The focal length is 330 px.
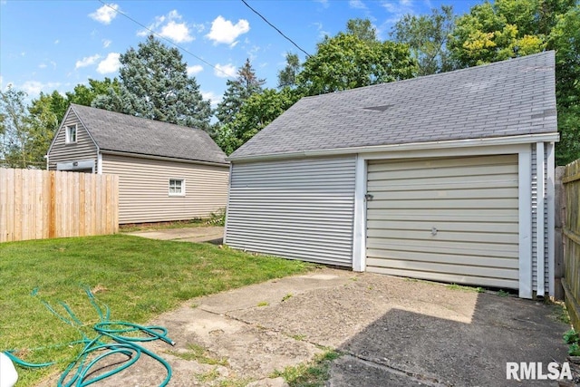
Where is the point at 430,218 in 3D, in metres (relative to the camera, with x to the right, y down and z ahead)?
(2.45, 0.44, 5.83)

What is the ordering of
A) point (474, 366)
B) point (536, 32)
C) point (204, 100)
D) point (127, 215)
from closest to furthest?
point (474, 366)
point (127, 215)
point (536, 32)
point (204, 100)

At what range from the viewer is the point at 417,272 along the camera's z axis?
593 cm

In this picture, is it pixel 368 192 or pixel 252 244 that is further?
pixel 252 244

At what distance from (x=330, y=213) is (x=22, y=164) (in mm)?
28622

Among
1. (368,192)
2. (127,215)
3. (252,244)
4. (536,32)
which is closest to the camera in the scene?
(368,192)

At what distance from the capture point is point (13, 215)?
29.7 ft

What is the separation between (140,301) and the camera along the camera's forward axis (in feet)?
14.1

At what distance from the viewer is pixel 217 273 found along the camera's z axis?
6.04 meters

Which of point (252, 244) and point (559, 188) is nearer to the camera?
point (559, 188)

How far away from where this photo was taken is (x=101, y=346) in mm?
2898

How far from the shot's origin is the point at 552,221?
4738mm

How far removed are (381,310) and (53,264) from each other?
19.0ft

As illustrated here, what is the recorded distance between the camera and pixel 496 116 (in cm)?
561

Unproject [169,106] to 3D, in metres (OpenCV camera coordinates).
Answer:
(-12.55, -9.02, 34.53)

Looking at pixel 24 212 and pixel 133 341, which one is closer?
pixel 133 341

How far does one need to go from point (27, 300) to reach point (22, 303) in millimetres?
102

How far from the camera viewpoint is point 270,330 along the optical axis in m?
3.49

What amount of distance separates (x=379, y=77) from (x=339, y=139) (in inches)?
610

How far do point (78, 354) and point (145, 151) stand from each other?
12116 mm

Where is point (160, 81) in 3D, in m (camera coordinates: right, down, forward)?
(-13.22, -11.51, 34.09)

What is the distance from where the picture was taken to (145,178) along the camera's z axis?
45.3ft

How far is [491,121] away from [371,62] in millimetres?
16579
